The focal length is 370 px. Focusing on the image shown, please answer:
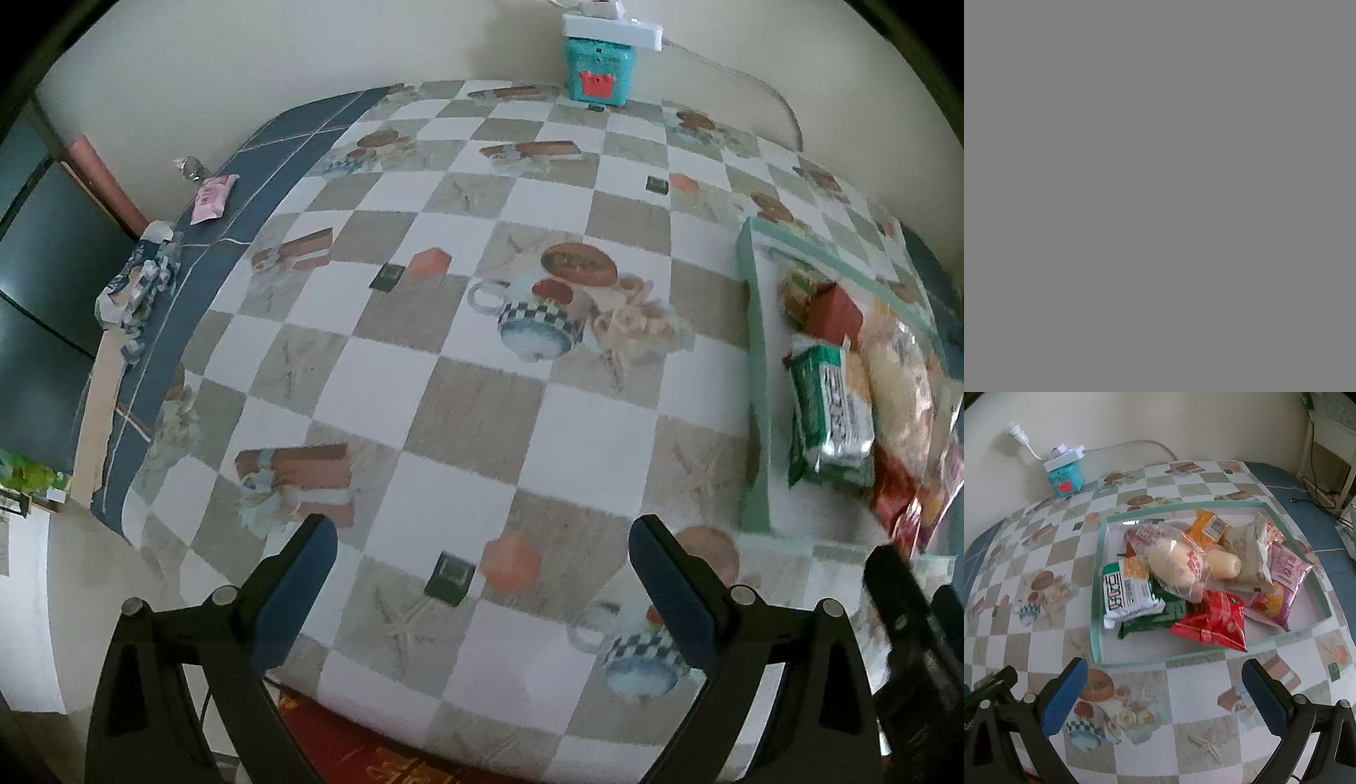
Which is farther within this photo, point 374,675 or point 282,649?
point 374,675

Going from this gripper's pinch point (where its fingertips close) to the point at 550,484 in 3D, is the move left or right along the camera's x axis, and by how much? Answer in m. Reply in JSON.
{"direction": "right", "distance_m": 0.036}

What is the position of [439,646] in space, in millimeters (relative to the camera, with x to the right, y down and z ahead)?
(-21, 118, 161)

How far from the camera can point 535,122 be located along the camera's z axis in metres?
0.303

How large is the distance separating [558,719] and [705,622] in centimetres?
13.6

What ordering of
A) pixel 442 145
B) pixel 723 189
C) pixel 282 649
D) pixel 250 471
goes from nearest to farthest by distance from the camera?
pixel 282 649
pixel 250 471
pixel 723 189
pixel 442 145

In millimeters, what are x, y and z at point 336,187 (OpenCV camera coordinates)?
(-146, -228, 302)

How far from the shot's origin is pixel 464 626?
0.164m

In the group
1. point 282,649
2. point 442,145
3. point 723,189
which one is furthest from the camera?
point 442,145

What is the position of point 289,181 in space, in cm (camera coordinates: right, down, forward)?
(-22.5, -27.4, 32.8)

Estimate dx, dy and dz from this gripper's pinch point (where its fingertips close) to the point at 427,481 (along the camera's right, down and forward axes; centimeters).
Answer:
(-2.8, 0.1, 6.4)

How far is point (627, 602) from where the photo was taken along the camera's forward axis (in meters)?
0.159

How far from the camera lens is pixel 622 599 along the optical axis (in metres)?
0.160

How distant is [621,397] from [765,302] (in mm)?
146

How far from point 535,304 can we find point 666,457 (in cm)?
12.1

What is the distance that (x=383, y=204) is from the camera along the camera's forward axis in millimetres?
279

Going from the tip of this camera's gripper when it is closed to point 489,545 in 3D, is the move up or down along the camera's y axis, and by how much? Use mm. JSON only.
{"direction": "down", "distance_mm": 32}

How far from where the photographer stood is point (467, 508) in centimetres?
18.8

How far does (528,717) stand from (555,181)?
0.374m

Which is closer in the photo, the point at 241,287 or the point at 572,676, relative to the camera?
the point at 572,676

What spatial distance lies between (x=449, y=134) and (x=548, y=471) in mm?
354

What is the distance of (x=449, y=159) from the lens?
292 millimetres

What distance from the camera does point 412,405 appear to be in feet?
0.693

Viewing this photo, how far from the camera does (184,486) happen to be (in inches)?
8.40

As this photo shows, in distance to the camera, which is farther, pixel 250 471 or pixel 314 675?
pixel 250 471

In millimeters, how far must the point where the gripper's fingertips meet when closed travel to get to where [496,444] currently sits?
71

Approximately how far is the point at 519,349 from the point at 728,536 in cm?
16.4
